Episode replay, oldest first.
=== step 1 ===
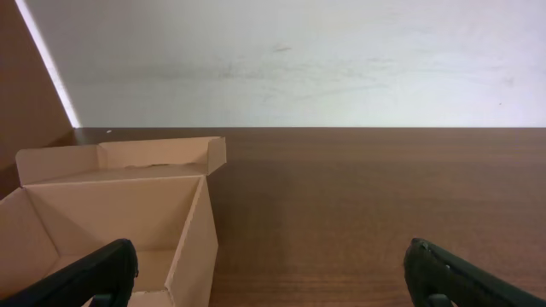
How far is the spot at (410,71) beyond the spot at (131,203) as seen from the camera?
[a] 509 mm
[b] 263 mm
[b]
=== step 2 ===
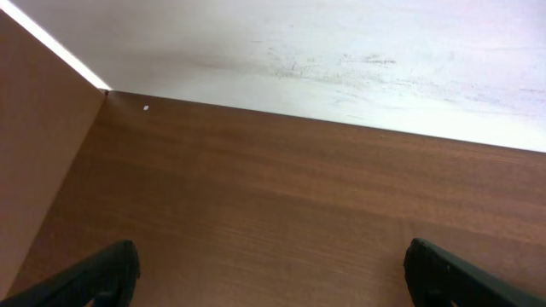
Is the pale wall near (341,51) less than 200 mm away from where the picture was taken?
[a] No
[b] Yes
[a]
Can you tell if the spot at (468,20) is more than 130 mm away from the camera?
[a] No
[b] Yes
[b]
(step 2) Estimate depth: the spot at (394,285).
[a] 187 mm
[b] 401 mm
[b]
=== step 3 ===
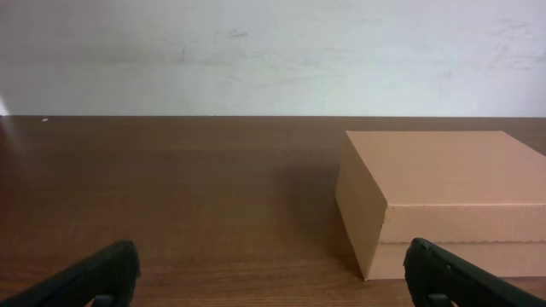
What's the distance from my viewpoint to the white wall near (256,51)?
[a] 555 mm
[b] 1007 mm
[a]
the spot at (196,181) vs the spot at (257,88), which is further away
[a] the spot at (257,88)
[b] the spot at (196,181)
[a]
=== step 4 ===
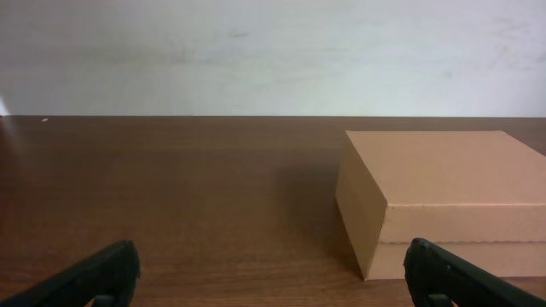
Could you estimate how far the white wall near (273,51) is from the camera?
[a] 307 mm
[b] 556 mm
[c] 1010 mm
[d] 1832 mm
[b]
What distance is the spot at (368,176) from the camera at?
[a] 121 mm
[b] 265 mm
[b]
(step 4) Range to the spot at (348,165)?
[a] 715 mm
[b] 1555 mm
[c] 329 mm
[c]
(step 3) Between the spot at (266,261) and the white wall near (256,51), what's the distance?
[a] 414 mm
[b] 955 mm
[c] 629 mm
[a]
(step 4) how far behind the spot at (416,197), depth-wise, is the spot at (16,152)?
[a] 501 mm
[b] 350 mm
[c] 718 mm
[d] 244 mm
[d]
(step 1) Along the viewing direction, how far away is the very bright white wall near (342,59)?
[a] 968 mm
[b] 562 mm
[b]
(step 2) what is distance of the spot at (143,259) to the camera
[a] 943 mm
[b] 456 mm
[b]
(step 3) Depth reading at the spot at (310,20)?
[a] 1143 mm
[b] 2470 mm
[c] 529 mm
[c]
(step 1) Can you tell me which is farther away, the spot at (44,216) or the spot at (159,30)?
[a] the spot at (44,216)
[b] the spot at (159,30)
[b]
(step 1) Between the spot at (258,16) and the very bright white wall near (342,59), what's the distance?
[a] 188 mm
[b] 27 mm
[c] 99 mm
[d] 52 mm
[a]
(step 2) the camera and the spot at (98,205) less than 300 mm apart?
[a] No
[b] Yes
[a]
